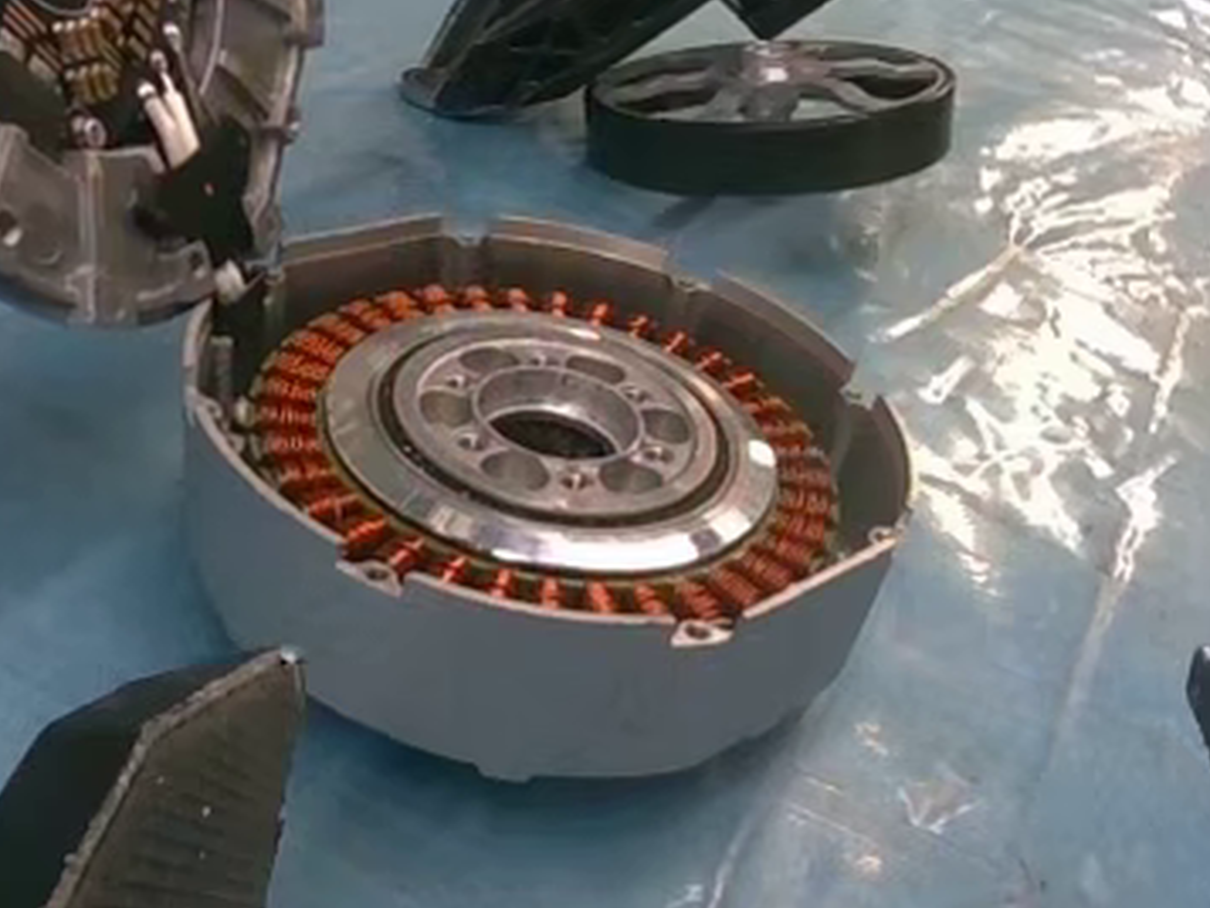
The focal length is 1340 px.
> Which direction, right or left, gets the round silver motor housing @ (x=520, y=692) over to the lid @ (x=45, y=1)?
left
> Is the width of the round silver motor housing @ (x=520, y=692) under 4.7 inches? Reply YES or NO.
YES
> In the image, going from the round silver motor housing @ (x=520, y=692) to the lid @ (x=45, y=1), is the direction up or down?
up
